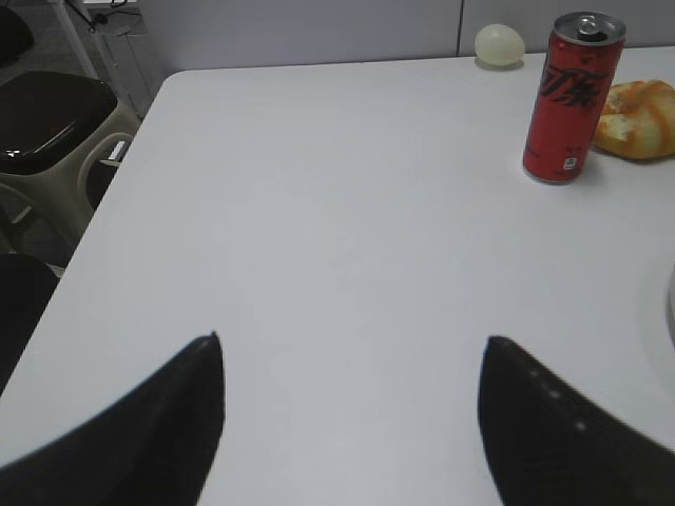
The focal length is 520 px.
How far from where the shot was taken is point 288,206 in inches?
19.64

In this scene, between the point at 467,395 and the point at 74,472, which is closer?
the point at 74,472

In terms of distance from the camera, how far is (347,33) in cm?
66.4

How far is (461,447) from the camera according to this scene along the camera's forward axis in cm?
33.0

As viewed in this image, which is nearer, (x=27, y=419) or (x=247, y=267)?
(x=27, y=419)

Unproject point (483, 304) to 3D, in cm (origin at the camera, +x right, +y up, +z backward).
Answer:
(11.2, -5.3, -40.0)

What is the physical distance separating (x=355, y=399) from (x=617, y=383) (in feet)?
0.57

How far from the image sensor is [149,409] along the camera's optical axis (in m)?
0.09

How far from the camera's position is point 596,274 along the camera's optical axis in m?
0.41

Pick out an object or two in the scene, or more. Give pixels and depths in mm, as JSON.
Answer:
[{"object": "chair", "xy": [49, 133], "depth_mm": 851}]

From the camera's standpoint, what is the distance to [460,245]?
1.451 ft

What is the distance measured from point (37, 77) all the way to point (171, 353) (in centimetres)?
82.6

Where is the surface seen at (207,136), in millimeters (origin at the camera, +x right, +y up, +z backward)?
(-149, 114, -594)

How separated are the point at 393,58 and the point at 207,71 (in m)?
0.25

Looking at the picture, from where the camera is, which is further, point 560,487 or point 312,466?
point 312,466

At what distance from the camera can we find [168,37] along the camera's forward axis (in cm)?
68.2

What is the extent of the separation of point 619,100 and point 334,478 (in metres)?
0.43

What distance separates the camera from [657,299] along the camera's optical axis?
1.272 feet
